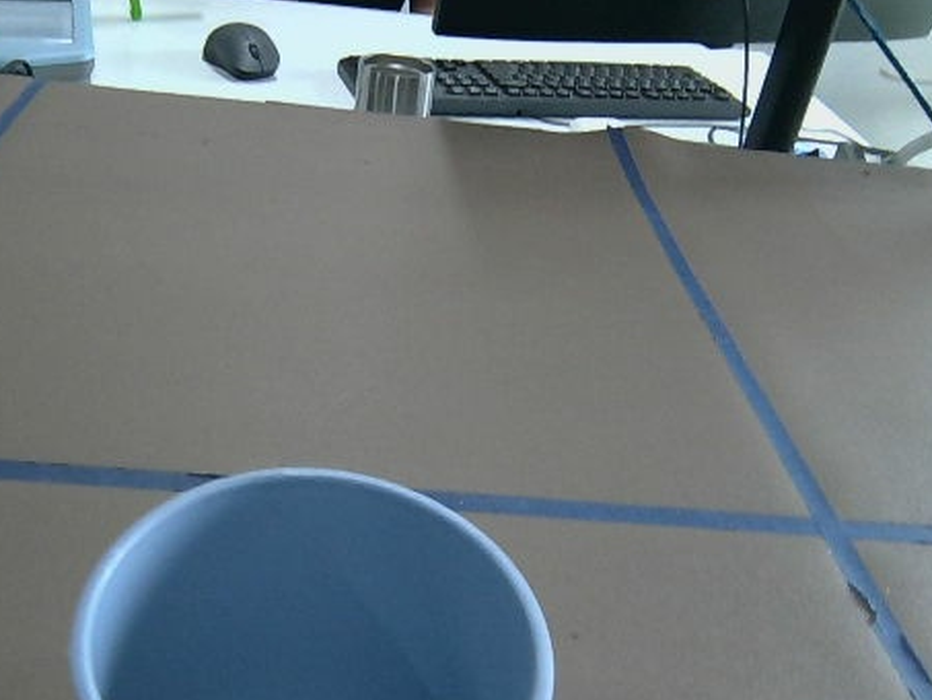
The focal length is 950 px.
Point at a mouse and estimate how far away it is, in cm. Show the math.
Location: (237, 50)
Opposite edges: (202, 51), (278, 51)
Span in the image = 278 − 202 = 76 px
True span ≈ 8.4 cm
Distance from the camera = focal length × true span / span in the image = 950 × 8.4 / 76 = 105.0 cm
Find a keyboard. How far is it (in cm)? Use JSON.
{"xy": [484, 87], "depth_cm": 100.6}
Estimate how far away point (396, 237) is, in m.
0.52
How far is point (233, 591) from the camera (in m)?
0.20
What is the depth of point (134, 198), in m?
0.52
